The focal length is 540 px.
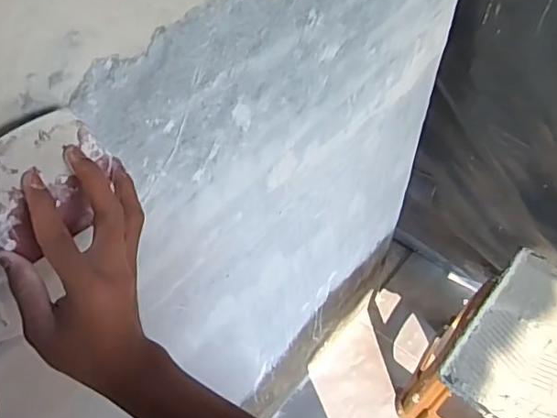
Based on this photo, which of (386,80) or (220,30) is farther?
(386,80)

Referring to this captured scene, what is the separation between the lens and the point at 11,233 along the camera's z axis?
0.38m

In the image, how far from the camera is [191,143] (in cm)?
52.4

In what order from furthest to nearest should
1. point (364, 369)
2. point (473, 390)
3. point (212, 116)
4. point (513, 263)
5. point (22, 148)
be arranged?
point (364, 369)
point (513, 263)
point (473, 390)
point (212, 116)
point (22, 148)

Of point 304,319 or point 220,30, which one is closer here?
point 220,30

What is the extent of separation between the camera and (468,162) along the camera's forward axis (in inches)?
48.63

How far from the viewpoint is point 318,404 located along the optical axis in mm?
1460

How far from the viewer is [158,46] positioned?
427 mm

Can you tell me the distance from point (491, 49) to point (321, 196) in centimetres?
42.9

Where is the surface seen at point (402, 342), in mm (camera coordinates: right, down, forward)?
(364, 389, 1561)

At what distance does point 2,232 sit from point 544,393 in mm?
1035

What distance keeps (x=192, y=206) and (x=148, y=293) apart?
11.5 cm

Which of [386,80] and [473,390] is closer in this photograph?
[386,80]

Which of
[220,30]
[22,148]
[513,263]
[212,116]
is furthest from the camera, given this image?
[513,263]

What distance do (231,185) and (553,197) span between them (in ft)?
2.67

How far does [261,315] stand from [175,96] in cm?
55.2

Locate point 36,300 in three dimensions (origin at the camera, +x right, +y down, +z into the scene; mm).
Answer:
(-168, 63, 379)

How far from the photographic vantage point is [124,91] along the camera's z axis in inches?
16.70

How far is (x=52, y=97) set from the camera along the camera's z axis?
0.38 m

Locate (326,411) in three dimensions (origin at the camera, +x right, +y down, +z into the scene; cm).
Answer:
(13.1, 54.6, 144.9)

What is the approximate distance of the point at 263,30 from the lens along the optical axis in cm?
51.6

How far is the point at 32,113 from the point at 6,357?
9.36 inches

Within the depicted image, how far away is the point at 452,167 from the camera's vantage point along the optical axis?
1284 mm
